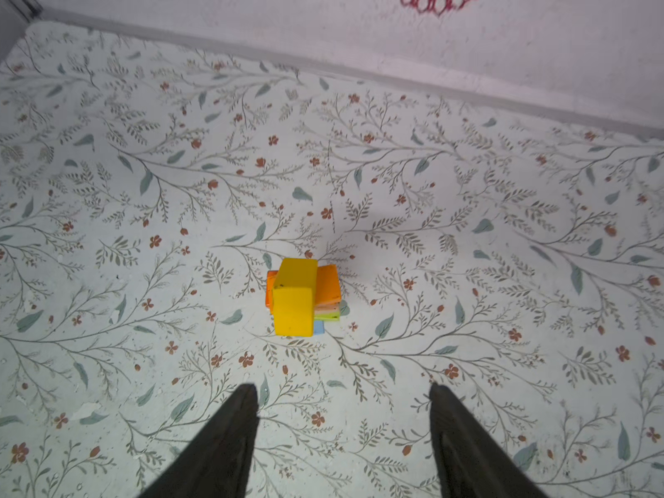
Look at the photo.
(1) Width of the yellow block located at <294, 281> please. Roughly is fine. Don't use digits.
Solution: thirty millimetres
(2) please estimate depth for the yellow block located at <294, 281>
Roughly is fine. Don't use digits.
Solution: two hundred two millimetres
